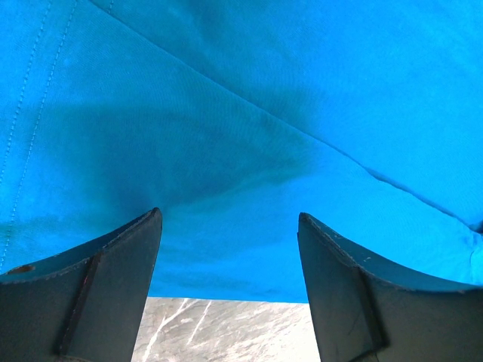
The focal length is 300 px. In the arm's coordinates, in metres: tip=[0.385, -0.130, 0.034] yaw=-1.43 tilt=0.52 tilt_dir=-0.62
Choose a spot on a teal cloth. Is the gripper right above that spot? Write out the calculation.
Teal cloth: at (235, 116)
Spot straight below the gripper: (215, 196)
Gap right in the image ≈ 0.011 m
Gap up in the image ≈ 0.045 m
Image right, in the arm's axes = (cos(yaw), sin(yaw)) = (cos(-1.43), sin(-1.43)) = (0.140, -0.990)
Image up, in the arm's axes = (-sin(yaw), cos(yaw)) = (0.990, 0.140)
Move = gap right * image right + gap up * image up = 0.011 * (0.140, -0.990) + 0.045 * (0.990, 0.140) = (0.046, -0.005) m
New position = tip + move = (0.385, -0.130) + (0.046, -0.005) = (0.431, -0.135) m
Distance to move = sqrt(0.046^2 + (-0.005)^2) = 0.046 m
Lined up (within 0.02 m)? 0.046 >= 0.02, so no
